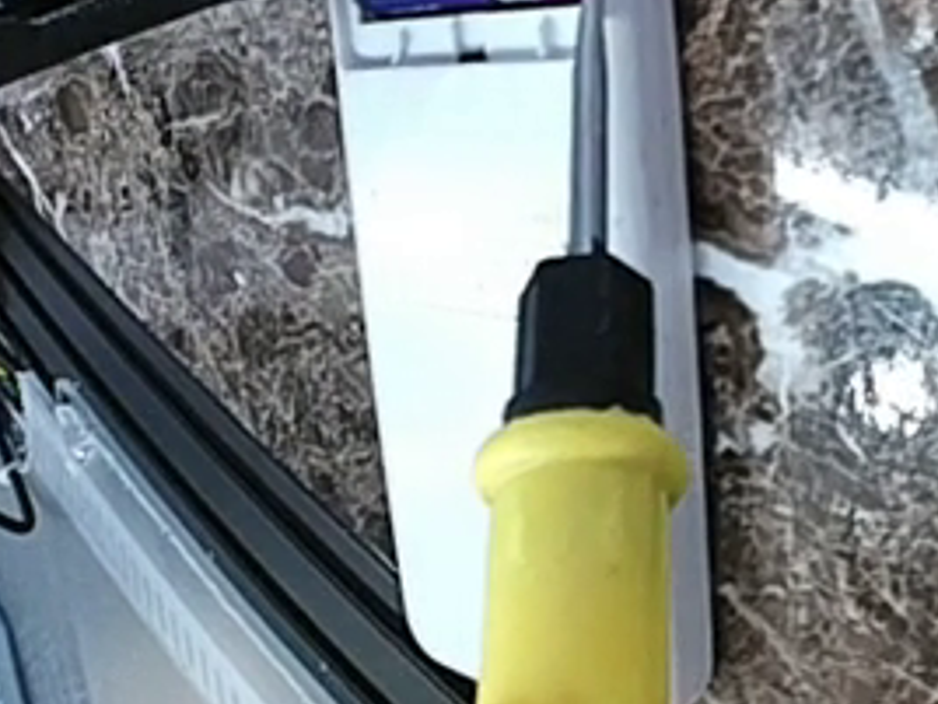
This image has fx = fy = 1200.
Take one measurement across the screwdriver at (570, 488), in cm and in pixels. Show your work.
True size ≈ 1.7 cm
Endpoints: (481, 488), (684, 490)
Size in pixels = √((684 - 481)² + (490 - 488)²) = 203 px
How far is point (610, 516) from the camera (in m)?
0.094
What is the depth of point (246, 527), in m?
0.297
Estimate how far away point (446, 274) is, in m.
0.170
